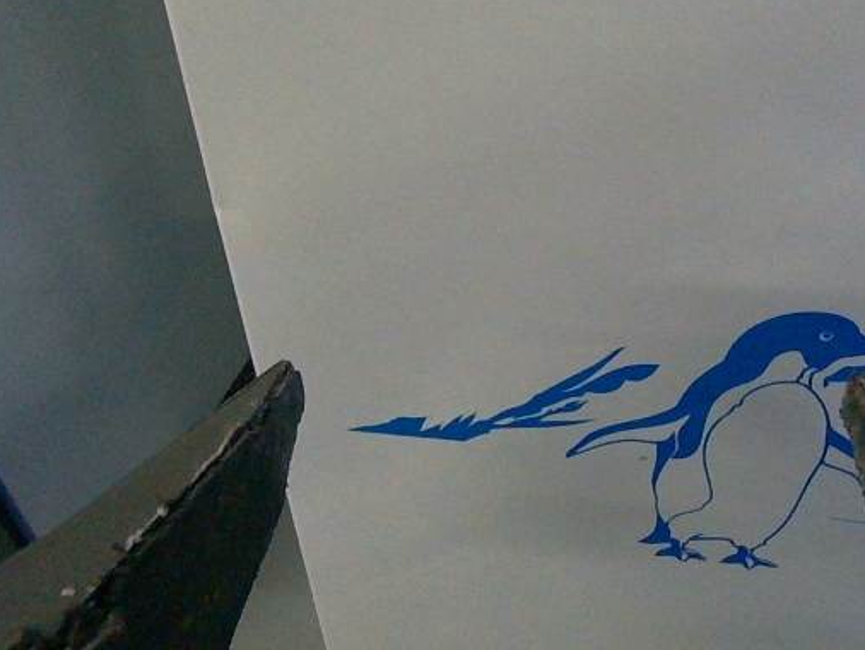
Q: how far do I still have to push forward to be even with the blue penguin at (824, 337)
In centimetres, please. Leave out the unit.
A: 9.4
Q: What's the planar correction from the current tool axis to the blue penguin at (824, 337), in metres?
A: 0.090 right and 0.062 down
